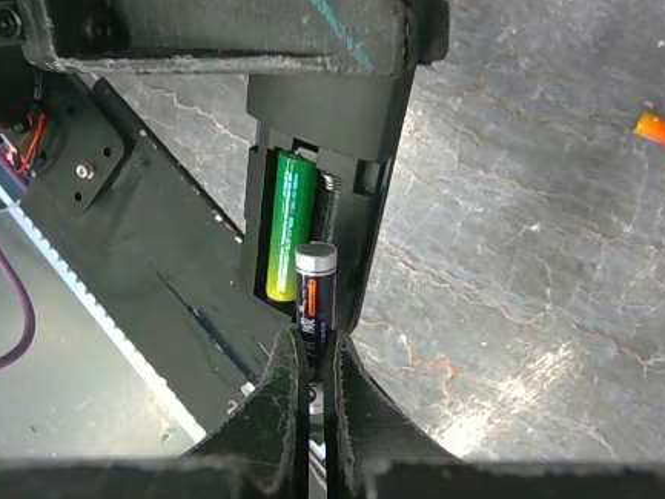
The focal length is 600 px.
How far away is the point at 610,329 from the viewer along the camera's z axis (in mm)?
291

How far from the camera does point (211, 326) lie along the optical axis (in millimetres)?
381

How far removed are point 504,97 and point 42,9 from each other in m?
0.223

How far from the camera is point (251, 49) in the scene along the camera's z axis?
127 millimetres

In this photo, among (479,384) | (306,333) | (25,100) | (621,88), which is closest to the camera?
(306,333)

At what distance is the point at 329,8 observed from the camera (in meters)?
0.115

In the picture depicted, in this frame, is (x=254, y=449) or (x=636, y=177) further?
(x=636, y=177)

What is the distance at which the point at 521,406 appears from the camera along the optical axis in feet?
1.027

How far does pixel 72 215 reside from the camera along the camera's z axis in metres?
0.409

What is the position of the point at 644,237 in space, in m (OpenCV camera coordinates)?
(0.145, -0.006, 0.280)

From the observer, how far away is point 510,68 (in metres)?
0.293

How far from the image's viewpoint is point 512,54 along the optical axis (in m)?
0.292

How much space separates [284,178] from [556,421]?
23.0 centimetres

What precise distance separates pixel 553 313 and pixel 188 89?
245 millimetres

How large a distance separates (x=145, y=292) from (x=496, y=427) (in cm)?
23.6

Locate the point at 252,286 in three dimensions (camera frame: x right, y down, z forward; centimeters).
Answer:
(-2.2, 1.0, 16.7)

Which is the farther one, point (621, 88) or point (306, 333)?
point (621, 88)

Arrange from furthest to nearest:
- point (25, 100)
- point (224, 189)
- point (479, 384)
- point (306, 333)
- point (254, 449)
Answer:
point (25, 100)
point (224, 189)
point (479, 384)
point (306, 333)
point (254, 449)

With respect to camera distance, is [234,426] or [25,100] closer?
[234,426]

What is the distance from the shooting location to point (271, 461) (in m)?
0.074

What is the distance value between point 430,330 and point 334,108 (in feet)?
0.705

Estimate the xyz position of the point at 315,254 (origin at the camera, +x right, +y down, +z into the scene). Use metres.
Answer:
(-0.004, 0.001, 0.133)

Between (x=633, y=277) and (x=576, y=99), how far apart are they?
0.290 ft
